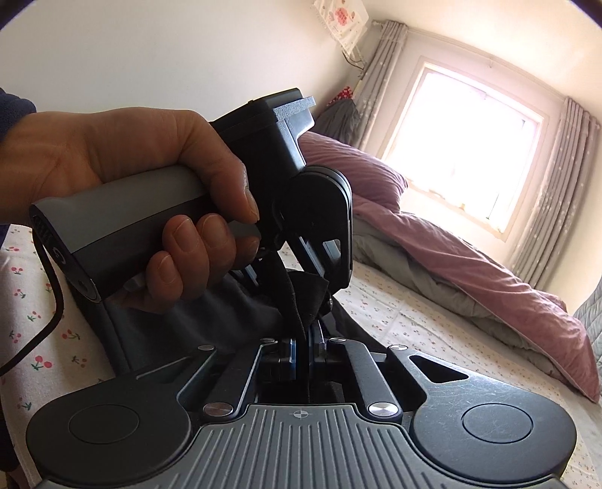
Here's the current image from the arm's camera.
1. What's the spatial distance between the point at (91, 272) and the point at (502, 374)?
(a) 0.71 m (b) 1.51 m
(a)
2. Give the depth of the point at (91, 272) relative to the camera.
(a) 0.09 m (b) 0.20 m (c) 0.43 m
(a)
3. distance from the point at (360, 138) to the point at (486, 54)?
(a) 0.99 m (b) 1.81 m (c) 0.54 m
(b)
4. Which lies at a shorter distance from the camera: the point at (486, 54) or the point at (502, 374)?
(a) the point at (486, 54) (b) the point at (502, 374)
(b)
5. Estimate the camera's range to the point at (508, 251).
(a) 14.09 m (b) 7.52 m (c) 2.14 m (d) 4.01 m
(c)
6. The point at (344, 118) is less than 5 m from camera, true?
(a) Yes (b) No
(a)
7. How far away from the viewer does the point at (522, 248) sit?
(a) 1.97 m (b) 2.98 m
(a)
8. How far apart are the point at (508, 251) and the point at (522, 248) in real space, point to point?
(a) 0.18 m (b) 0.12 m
(a)
